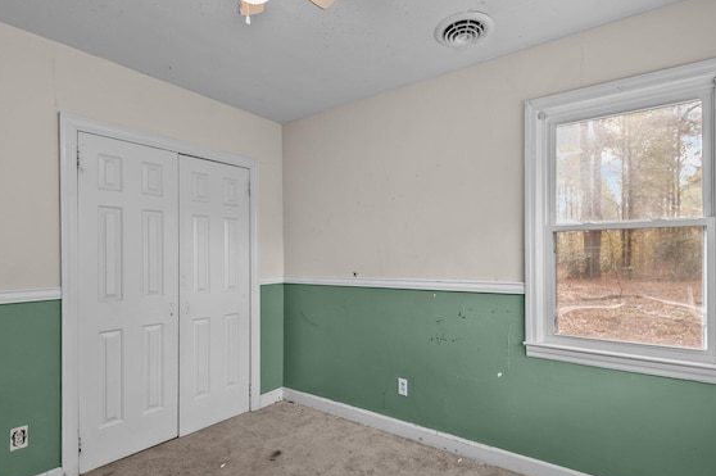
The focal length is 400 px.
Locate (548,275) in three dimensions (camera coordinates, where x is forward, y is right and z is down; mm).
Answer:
(2243, 1092, 215)

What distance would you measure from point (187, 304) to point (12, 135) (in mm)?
1368

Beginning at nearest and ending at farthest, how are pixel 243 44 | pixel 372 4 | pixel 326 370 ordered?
pixel 372 4, pixel 243 44, pixel 326 370

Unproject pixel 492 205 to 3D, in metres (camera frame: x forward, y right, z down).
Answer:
(2.41, 0.82, -0.19)

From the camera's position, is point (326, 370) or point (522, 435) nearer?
point (522, 435)

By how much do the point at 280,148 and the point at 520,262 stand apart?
7.51 feet

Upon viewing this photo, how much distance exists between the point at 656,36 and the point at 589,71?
30 centimetres

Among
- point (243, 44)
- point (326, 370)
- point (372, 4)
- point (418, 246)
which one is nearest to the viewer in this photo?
point (372, 4)

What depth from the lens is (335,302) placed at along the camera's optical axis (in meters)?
3.19

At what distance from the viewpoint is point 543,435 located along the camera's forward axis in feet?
7.15

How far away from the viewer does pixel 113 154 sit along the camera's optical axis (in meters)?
2.55

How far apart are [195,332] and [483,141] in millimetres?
2379

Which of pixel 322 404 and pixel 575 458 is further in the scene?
pixel 322 404

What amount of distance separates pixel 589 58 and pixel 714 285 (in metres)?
1.28

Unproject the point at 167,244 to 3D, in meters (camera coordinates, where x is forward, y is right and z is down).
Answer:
(2.79, -1.29, 0.05)

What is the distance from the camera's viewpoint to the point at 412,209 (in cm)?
275

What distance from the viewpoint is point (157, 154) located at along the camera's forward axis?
2.76 m

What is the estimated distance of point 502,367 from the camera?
234cm

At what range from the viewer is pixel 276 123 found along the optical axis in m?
3.58

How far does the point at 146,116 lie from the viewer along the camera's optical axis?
273 cm

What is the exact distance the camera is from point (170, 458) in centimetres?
252

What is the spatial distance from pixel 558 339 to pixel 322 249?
1.86 m

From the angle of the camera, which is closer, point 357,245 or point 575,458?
point 575,458
